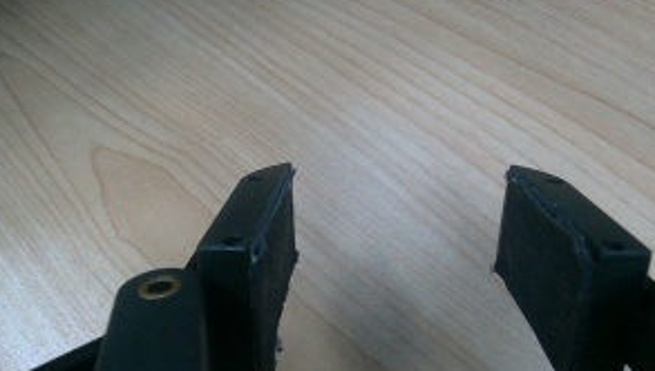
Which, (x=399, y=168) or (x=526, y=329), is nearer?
(x=526, y=329)

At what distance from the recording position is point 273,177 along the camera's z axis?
0.092 metres

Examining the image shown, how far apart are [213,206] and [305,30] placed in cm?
7.6

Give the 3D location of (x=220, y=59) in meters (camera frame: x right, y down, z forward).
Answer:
(-0.037, -0.044, 0.171)

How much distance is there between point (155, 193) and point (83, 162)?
0.086ft

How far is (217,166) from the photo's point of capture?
0.149 metres

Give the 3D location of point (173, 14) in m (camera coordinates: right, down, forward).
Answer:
(-0.057, -0.064, 0.183)

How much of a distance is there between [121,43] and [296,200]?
9.0 cm

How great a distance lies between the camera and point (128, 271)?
0.133 metres

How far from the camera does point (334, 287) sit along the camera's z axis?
0.426 feet

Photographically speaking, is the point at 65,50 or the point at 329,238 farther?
the point at 65,50

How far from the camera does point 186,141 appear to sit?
0.154 meters

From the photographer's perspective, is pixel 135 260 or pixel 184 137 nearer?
pixel 135 260

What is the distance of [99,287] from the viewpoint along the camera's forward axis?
131 millimetres

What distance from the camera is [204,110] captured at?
160 millimetres

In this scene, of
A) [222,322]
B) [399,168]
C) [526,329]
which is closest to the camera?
[222,322]

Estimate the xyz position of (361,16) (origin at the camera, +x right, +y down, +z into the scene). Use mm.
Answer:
(13, -63, 181)

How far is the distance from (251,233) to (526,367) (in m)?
0.085

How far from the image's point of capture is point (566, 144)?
0.152 m

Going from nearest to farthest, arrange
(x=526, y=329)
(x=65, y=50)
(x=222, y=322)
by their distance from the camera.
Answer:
(x=222, y=322) → (x=526, y=329) → (x=65, y=50)

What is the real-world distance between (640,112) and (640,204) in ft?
0.119

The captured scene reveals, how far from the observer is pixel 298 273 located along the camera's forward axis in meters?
0.132

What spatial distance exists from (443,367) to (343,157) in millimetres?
66
